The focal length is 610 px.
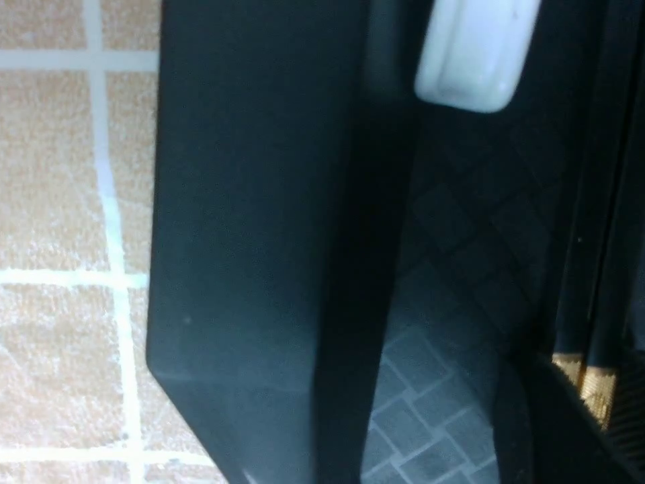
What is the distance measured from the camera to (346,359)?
0.299ft

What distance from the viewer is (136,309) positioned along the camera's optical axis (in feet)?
0.373

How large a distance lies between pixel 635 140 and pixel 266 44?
6.4cm

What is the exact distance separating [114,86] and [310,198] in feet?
0.153

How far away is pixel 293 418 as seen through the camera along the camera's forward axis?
0.087 meters

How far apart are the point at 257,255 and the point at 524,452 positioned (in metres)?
0.052

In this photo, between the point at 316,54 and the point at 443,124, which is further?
the point at 443,124

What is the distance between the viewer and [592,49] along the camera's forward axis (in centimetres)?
9.4

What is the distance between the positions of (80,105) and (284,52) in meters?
0.047

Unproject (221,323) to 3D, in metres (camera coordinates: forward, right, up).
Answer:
(0.082, -0.014, -0.011)

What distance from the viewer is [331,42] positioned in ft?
0.238

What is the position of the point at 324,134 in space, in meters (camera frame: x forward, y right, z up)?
(0.074, 0.000, 0.013)

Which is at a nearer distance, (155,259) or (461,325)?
(155,259)

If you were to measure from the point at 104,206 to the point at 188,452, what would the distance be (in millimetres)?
52

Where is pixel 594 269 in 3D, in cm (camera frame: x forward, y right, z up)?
(10.4, 4.7, -0.5)

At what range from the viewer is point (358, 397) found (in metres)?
0.102

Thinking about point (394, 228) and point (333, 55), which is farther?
point (394, 228)

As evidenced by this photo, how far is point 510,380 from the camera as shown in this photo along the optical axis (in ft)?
0.357

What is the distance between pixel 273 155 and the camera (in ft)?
0.243

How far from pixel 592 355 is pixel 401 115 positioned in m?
0.058

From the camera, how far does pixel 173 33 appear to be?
0.070m
